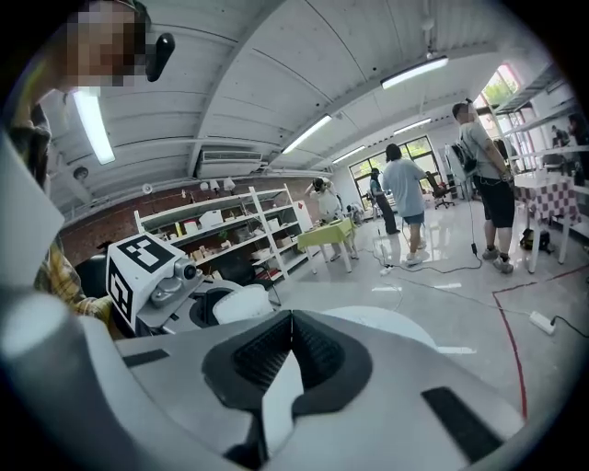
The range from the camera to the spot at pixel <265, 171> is 332.5 centimeters.
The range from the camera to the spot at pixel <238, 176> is 297.0 centimeters.
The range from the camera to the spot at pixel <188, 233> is 174.0 centimeters.
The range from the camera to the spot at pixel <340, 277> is 205.2 centimeters.
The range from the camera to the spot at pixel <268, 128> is 218.9 centimeters.
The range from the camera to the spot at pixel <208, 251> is 196.6 centimeters.
